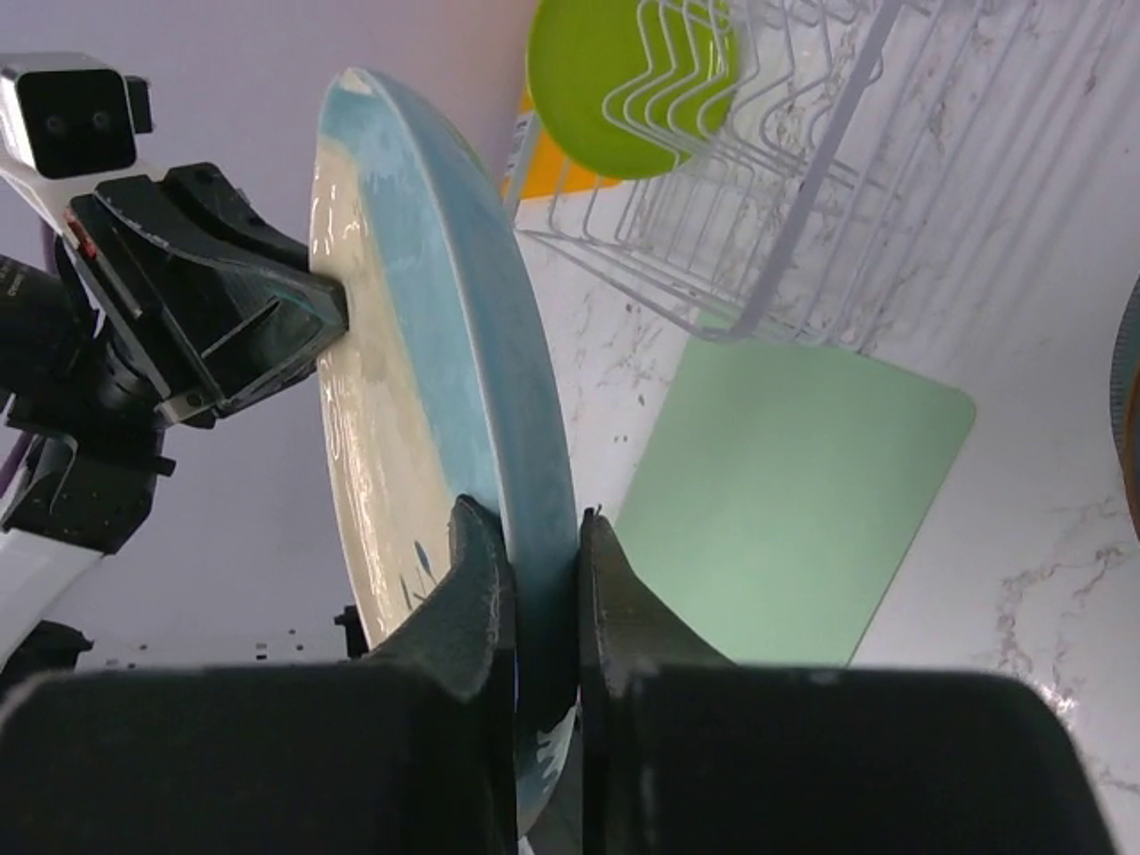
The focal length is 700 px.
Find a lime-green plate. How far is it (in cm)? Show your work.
Location: (606, 82)
Edge pixels: (528, 90), (734, 90)
Apparent span = 734 - 528 = 206 px
Real span ≈ 14.9 cm
Depth = focal length * real span / apparent span = 700 * 14.9 / 206 = 50.6 cm
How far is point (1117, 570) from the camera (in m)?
0.263
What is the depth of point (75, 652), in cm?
52.4
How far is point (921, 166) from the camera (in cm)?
36.3
